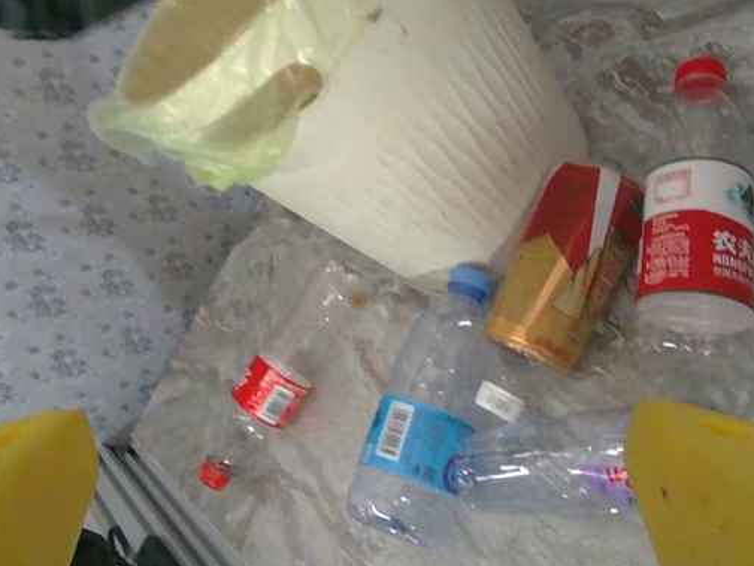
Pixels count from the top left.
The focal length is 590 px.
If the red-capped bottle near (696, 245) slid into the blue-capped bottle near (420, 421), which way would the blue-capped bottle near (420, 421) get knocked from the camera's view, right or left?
left
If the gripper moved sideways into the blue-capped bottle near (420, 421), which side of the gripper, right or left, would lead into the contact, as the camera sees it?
right
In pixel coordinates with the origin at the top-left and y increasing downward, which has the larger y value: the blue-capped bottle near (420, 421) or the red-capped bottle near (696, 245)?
the blue-capped bottle
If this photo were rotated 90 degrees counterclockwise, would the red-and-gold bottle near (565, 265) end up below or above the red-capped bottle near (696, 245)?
below
